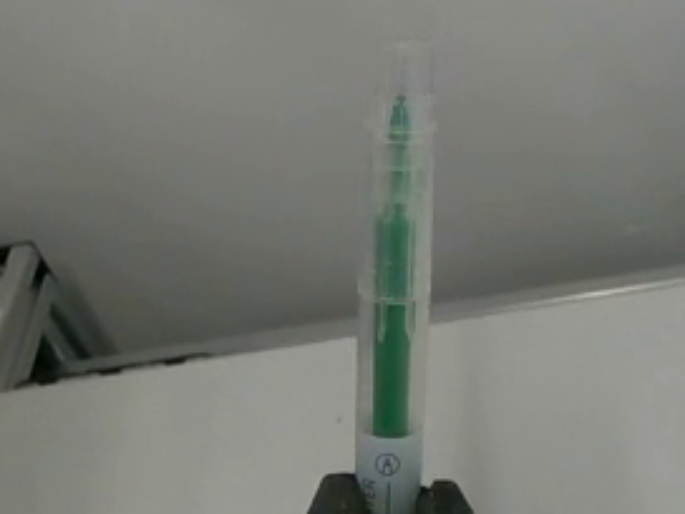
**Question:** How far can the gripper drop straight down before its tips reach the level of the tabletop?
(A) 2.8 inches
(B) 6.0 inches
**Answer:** B

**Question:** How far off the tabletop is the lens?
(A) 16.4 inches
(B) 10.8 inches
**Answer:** B

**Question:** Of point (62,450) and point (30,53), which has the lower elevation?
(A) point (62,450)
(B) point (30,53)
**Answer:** A

